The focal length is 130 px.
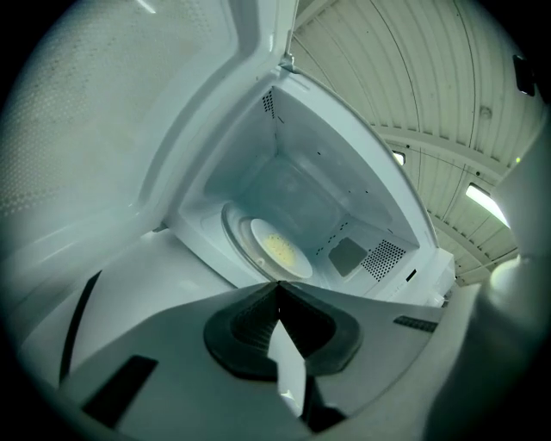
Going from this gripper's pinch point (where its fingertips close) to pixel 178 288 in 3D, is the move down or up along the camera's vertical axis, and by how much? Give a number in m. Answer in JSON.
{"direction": "down", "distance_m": 0.023}

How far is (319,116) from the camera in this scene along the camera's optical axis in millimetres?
105

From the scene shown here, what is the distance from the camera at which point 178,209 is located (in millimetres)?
132

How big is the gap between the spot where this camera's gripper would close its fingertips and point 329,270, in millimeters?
218

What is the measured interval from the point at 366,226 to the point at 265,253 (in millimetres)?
245

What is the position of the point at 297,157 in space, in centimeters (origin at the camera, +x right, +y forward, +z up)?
(5.2, 30.3, 15.4)

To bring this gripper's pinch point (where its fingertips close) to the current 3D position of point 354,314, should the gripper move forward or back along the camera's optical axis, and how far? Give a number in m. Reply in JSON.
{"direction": "back", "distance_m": 0.059}

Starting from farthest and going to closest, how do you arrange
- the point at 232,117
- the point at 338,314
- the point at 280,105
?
the point at 280,105 → the point at 232,117 → the point at 338,314

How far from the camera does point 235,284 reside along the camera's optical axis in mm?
149

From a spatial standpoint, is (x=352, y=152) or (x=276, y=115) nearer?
(x=352, y=152)

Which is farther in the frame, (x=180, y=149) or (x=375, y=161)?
(x=375, y=161)

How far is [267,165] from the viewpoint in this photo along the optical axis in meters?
0.35

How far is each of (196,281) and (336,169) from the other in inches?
11.41

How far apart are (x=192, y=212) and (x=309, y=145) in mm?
219

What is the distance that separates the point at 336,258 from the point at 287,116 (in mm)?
302

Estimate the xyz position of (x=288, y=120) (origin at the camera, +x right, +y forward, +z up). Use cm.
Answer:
(1.7, 15.3, 13.6)

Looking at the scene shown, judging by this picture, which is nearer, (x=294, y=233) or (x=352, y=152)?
(x=352, y=152)

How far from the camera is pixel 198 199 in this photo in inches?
6.53

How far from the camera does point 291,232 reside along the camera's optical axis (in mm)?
403

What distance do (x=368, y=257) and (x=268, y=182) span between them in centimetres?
31.2

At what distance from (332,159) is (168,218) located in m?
0.26

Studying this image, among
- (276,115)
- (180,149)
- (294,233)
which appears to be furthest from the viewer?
(294,233)

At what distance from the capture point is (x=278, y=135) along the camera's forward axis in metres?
0.23

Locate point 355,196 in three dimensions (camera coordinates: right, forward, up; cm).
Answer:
(17.6, 26.0, 4.9)

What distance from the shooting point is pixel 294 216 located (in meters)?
0.39

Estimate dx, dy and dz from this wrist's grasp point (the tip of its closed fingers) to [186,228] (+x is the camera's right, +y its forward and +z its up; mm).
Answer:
(-116, 27, 42)

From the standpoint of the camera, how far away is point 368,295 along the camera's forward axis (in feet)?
0.52
